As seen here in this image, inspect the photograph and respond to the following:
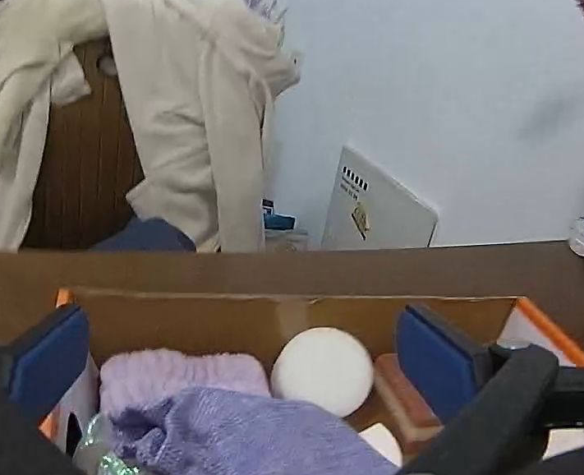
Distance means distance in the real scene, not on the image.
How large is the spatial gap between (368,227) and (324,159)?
31.2 cm

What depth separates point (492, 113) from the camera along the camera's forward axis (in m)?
1.06

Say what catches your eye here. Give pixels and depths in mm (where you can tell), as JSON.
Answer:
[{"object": "crumpled purple cloth", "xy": [248, 437], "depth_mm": 270}, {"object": "open cardboard box", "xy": [297, 303], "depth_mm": 391}, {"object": "brownish-red block", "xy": [404, 400]}, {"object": "beige coat", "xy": [166, 100], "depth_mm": 979}, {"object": "white ball", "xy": [324, 371], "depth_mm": 361}]

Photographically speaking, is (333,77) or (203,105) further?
(333,77)

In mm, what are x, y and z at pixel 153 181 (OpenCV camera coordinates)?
(-229, -91, 994)

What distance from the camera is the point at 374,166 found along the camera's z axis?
1.42m

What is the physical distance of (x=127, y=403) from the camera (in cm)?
31.7

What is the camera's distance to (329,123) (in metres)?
1.63

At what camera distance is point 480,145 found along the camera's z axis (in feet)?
3.60

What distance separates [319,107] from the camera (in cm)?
168.4

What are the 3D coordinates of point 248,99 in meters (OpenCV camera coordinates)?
(-0.073, -0.232, 1.015)

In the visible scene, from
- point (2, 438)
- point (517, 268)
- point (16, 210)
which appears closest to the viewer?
point (2, 438)

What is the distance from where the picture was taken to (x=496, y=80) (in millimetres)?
1044

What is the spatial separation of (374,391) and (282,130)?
61.53 inches

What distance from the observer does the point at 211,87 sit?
0.99 metres

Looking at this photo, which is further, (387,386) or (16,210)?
(16,210)

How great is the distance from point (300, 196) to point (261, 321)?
142.6cm

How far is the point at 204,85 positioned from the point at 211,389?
77.8 cm
